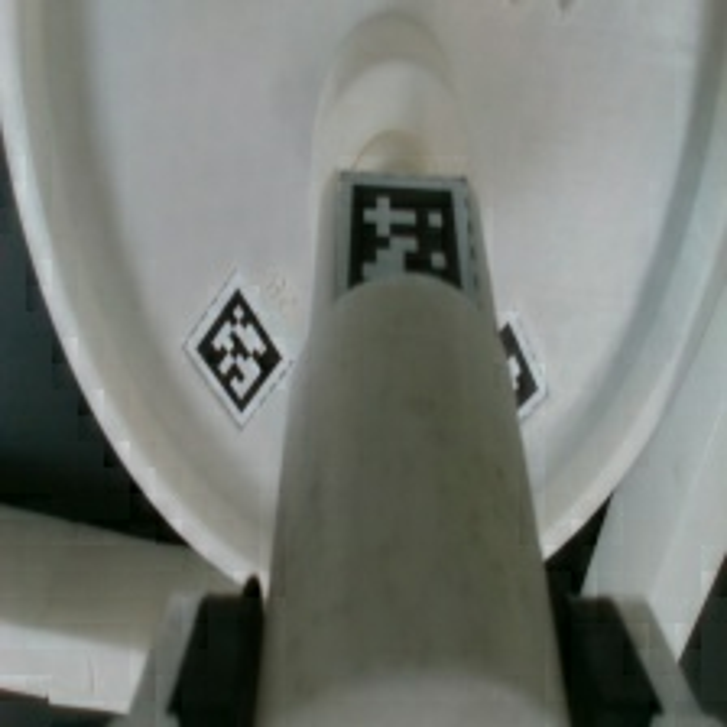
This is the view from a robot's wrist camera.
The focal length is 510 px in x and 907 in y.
How far do you reckon pixel (663, 283) is from pixel (420, 76) (inches)? Tell me briefly.
Answer:
~4 in
How far do you reckon the disc at (163, 196) is from the leg at (407, 423) (inches)? Tell me briefly.
Answer:
~4 in
How far do you reckon pixel (546, 287) is from pixel (76, 309) (inches)? Tell me briefly.
Answer:
~6 in
How far do you reckon pixel (579, 118) is from pixel (4, 683) (inches)? Tell me briefly.
Answer:
~8 in
How much extra distance from the camera does the disc at (163, 196) have compared with the leg at (407, 423) (inches)? Tell me briefly.
Answer:
Depth difference is 3 in.
What's the additional depth of pixel (663, 283) compared with pixel (420, 76) (inches)? Tell me briefly.
Answer:
1 in, approximately.
Give me the range from the camera to pixel (546, 287). (in inches) Tell me briefly.
Answer:
Roughly 6 in from the viewpoint.
